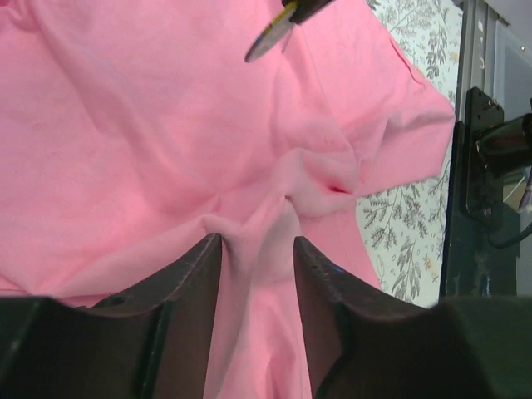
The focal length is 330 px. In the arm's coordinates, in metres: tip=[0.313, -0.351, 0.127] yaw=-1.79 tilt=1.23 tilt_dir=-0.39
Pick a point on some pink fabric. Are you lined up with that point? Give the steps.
Pink fabric: pixel (148, 141)
Spot straight below the gripper: (199, 265)
Error right in the picture: about -0.046 m
Error up in the picture: about 0.083 m
Picture right, in the arm's axes = (cos(yaw), sin(yaw)) = (cos(-1.79), sin(-1.79)) = (-0.217, -0.976)
Picture up, in the arm's axes = (-sin(yaw), cos(yaw)) = (0.976, -0.217)
Move = error right * picture right + error up * picture up = -0.046 * (-0.217, -0.976) + 0.083 * (0.976, -0.217) = (0.091, 0.027) m
Goal = tip + move = (0.313, -0.351) + (0.091, 0.027) = (0.404, -0.324) m
Length of the move = sqrt(0.091^2 + 0.027^2) = 0.095 m
Lined up (within 0.02 m)? 0.095 >= 0.02, so no
